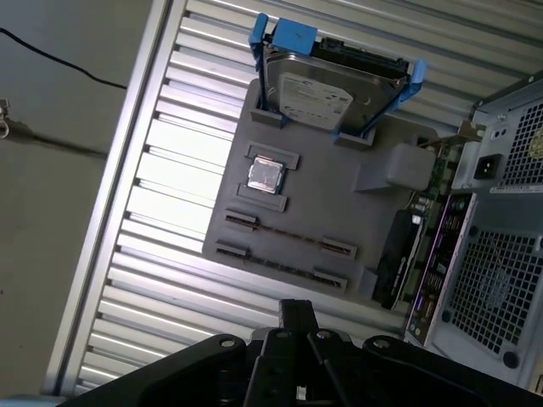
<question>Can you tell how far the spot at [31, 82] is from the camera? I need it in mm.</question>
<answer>1210 mm</answer>
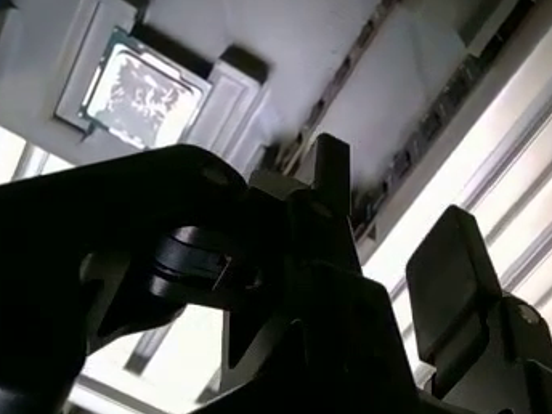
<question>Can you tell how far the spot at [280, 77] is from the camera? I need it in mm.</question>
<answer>233 mm</answer>
